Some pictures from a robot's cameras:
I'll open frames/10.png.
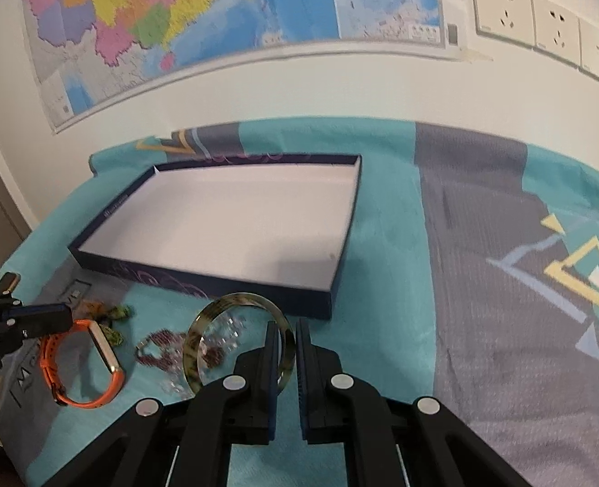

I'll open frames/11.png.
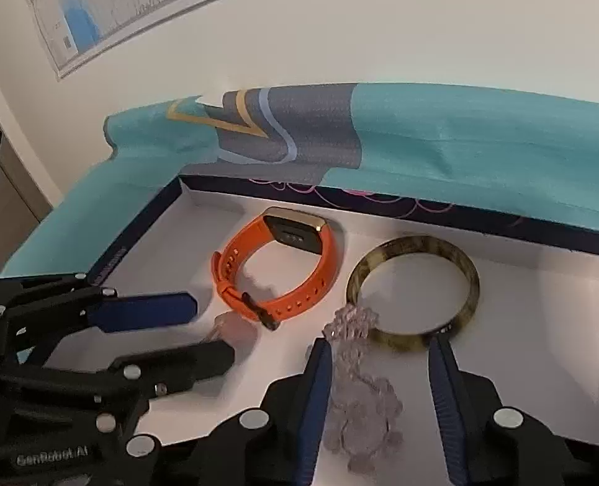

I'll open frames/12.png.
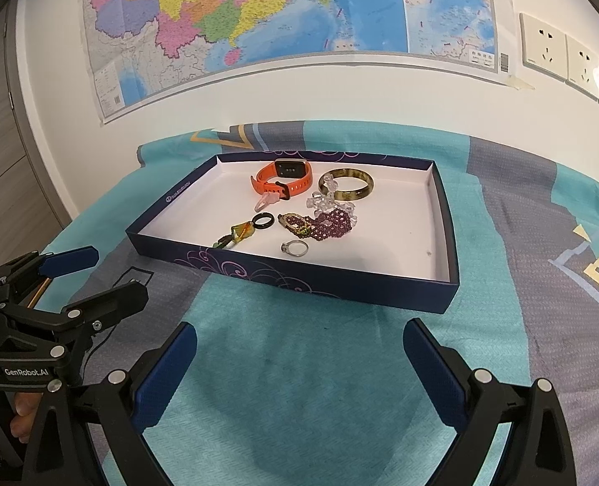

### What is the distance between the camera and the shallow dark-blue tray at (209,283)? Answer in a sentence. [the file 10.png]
By my estimate, the shallow dark-blue tray at (209,283) is 18.8 centimeters from the camera.

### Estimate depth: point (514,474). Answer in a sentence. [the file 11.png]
Point (514,474) sits 5.3 centimeters from the camera.

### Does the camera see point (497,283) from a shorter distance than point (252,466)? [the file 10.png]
no

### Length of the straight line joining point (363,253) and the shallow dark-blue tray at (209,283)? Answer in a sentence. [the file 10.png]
Point (363,253) and the shallow dark-blue tray at (209,283) are 12.1 centimeters apart.

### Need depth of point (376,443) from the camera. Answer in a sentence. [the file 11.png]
The estimated depth of point (376,443) from the camera is 12.8 centimeters.

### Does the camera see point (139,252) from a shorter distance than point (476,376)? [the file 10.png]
no

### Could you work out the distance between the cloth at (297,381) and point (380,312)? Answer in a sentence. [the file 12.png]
The distance of the cloth at (297,381) from point (380,312) is about 7.0 centimeters.

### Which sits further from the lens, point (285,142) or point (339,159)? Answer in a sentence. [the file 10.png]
When point (339,159) and point (285,142) are compared by camera distance, the farther is point (285,142).

